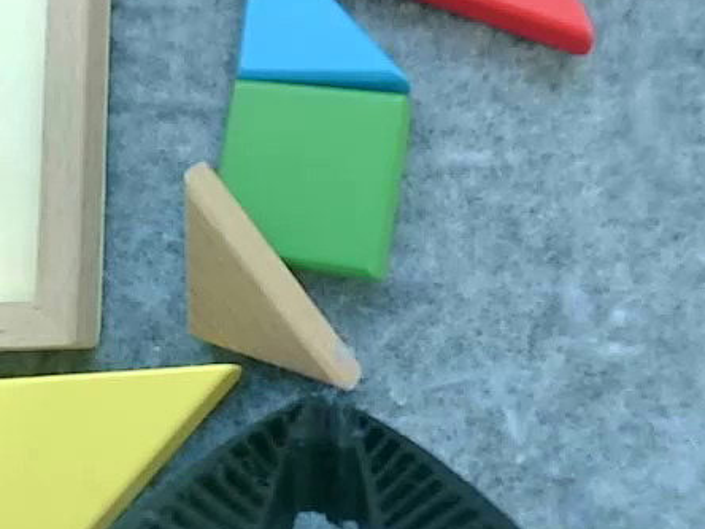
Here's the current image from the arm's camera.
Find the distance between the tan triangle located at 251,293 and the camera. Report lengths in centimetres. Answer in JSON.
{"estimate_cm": 13}

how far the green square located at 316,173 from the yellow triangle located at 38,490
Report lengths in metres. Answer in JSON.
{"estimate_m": 0.08}

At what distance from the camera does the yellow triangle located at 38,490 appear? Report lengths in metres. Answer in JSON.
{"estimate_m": 0.13}

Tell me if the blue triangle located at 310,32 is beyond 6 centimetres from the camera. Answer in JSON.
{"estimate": true}

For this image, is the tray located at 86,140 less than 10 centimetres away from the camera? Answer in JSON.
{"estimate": false}

